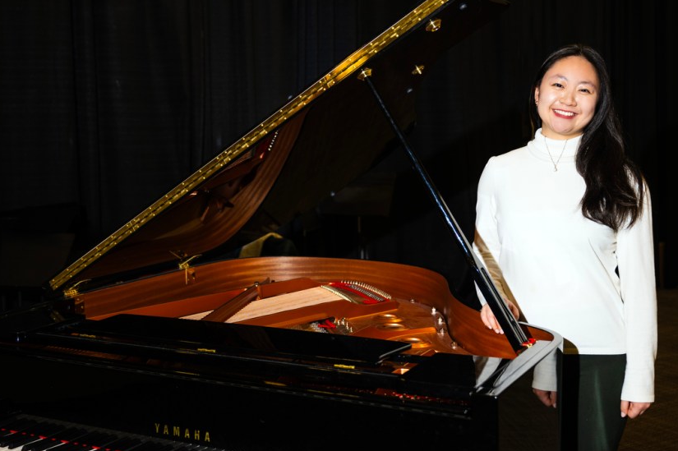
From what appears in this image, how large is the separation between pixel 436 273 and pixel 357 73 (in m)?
0.89

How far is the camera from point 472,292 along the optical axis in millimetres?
4665

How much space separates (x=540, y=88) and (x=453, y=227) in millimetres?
491

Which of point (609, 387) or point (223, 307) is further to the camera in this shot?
point (223, 307)

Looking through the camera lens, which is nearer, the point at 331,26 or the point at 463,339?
the point at 463,339

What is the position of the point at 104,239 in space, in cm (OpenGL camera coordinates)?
(-59, -4, -214)

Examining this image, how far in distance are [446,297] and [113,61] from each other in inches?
121

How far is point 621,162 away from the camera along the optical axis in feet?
6.77

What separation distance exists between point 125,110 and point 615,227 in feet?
11.6

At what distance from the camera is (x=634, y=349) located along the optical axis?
2.04 metres

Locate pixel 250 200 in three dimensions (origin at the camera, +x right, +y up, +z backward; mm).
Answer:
(-272, 78, -2615)

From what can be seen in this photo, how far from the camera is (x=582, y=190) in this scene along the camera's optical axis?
82.4 inches

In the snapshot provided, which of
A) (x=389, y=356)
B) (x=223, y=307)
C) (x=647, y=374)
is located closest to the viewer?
(x=389, y=356)

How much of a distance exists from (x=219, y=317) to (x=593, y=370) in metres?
1.04

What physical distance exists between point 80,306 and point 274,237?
8.52 ft

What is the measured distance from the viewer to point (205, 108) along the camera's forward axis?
5.20 m

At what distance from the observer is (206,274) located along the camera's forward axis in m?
2.86

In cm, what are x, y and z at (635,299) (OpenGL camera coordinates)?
(70, -18, -204)

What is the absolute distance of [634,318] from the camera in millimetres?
2042

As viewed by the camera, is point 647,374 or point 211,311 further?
point 211,311

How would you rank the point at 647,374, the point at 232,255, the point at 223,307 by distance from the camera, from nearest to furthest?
the point at 647,374 → the point at 223,307 → the point at 232,255

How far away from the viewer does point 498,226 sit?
2.27 metres

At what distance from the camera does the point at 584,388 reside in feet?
6.98
